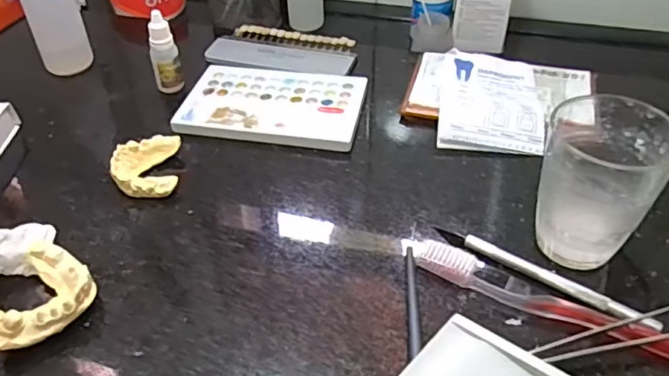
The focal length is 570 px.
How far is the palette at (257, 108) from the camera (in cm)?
49.5
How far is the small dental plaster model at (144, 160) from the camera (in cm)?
43.7
